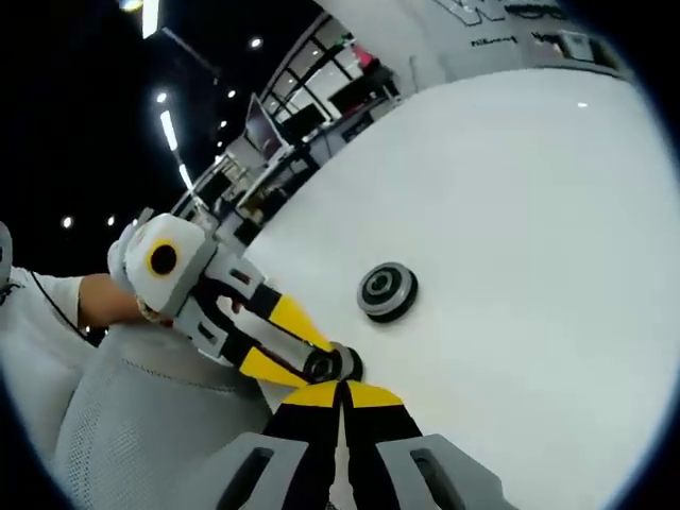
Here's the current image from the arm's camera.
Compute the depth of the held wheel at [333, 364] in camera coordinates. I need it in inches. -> 5.1 in
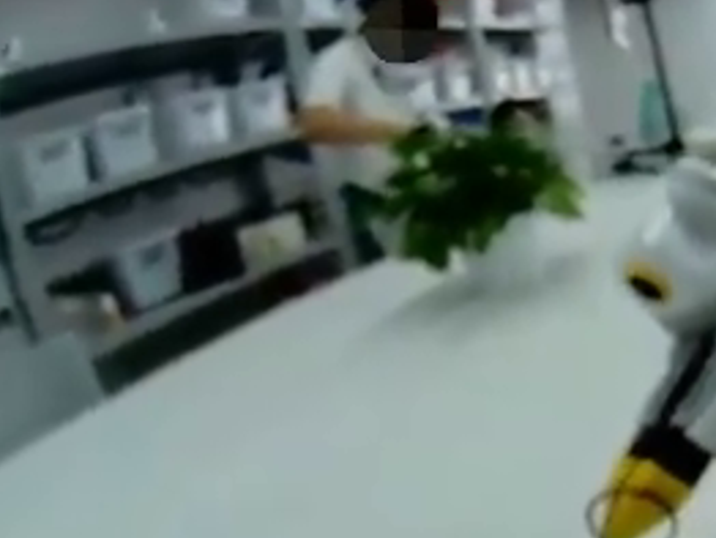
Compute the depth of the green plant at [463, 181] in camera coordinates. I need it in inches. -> 35.4 in
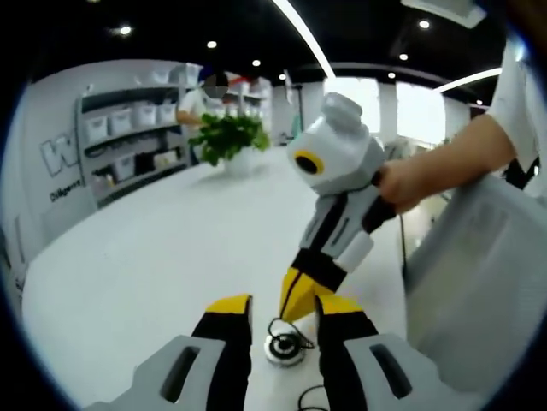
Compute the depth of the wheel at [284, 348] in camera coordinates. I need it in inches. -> 5.4 in
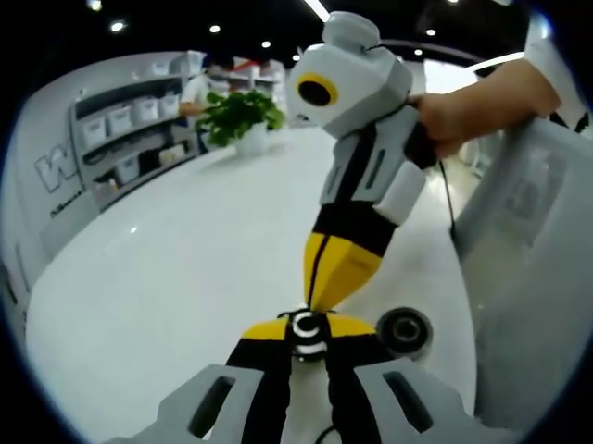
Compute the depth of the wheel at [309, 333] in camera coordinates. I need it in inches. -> 4.4 in
